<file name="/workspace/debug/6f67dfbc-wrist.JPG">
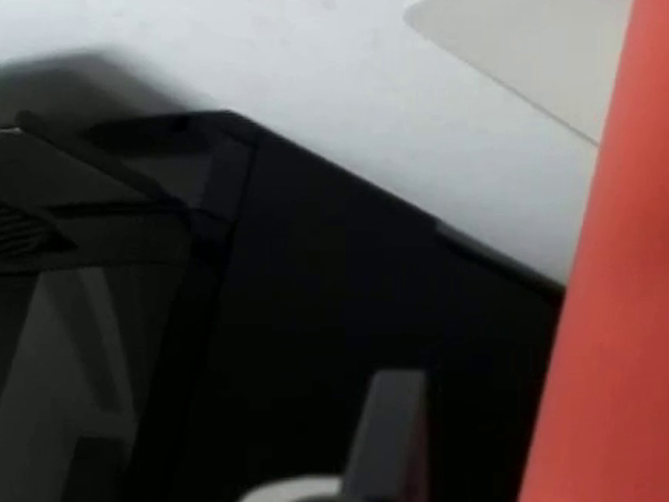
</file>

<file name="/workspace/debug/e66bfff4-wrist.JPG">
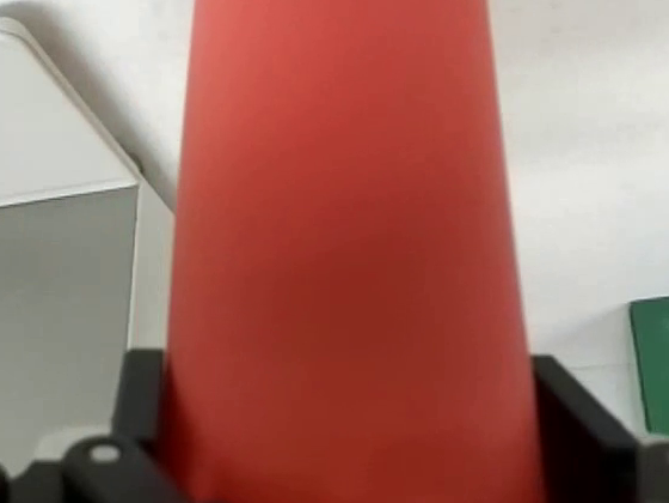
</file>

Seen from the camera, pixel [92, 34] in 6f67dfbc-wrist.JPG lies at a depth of 391mm.
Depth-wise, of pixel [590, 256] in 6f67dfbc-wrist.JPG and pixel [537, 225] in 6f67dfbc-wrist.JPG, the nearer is pixel [590, 256] in 6f67dfbc-wrist.JPG.
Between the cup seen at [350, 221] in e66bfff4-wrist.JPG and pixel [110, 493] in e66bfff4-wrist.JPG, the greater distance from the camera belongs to the cup seen at [350, 221] in e66bfff4-wrist.JPG.
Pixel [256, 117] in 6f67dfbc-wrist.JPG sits 423mm from the camera.
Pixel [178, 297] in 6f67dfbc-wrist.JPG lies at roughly 397mm from the camera.
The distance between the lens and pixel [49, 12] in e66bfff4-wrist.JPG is 286mm.
